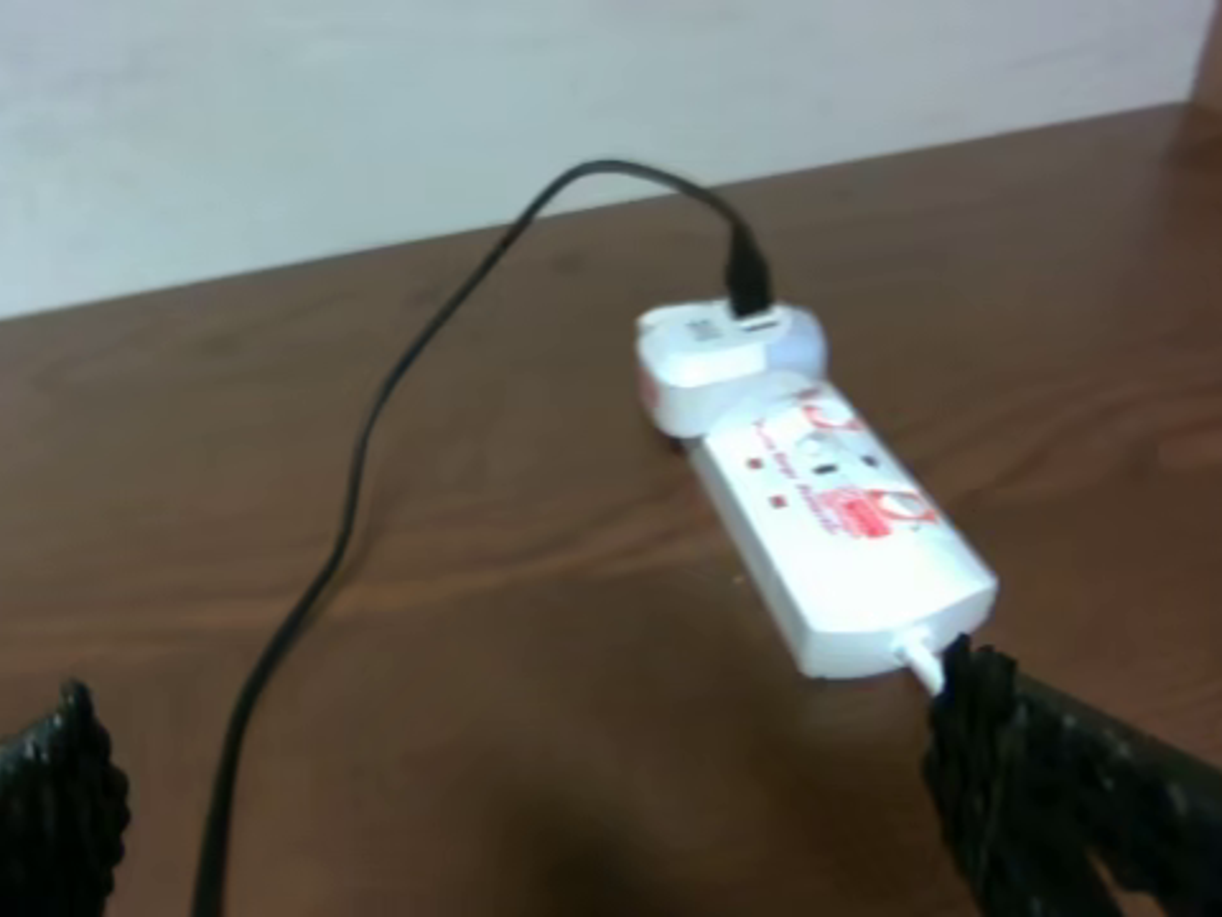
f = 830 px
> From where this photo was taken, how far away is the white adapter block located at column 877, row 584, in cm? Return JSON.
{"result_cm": 25.2}
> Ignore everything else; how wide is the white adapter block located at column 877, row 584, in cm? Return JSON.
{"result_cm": 6.6}
